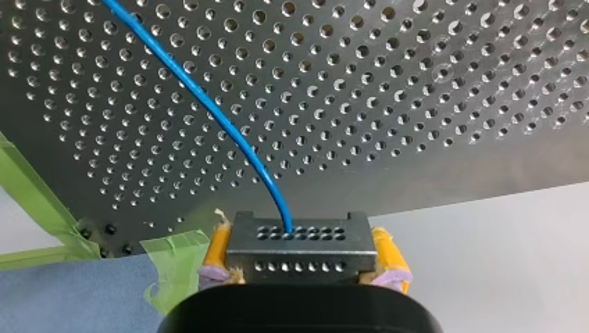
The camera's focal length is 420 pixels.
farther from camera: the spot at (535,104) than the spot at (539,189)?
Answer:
No.
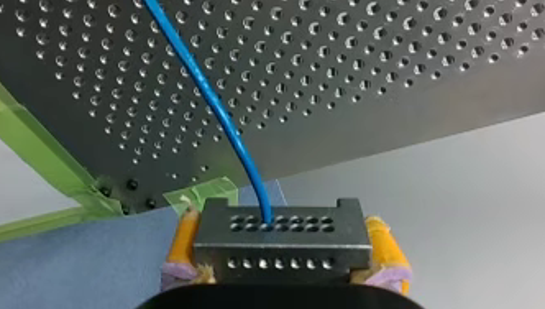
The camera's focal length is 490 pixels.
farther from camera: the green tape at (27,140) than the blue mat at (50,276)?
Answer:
No.
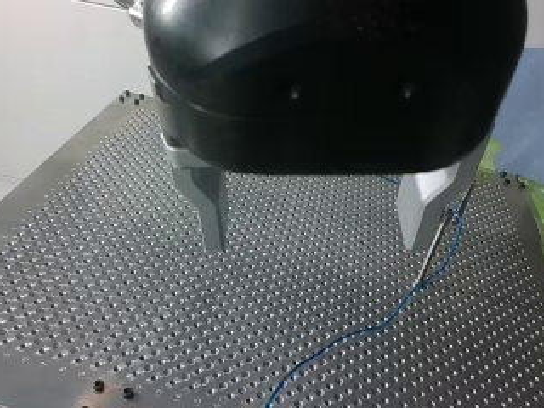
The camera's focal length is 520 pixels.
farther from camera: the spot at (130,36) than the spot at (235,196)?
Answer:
Yes.
